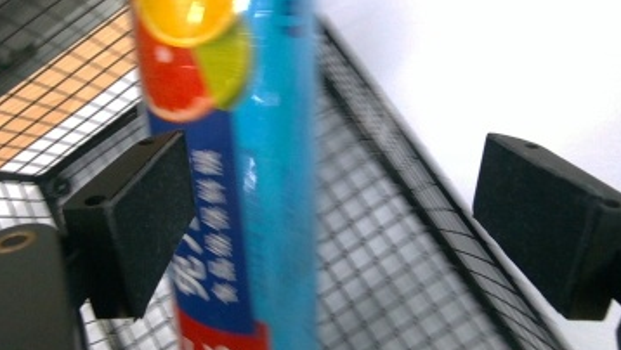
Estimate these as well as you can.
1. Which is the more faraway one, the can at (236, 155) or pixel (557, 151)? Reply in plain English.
Looking at the can at (236, 155) and pixel (557, 151), the one further back is pixel (557, 151).
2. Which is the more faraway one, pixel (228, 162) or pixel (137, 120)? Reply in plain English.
Looking at pixel (228, 162) and pixel (137, 120), the one further back is pixel (137, 120).
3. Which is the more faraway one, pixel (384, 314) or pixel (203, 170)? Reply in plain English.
Looking at pixel (384, 314) and pixel (203, 170), the one further back is pixel (384, 314).
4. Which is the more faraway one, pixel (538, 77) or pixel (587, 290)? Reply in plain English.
Looking at pixel (538, 77) and pixel (587, 290), the one further back is pixel (538, 77).
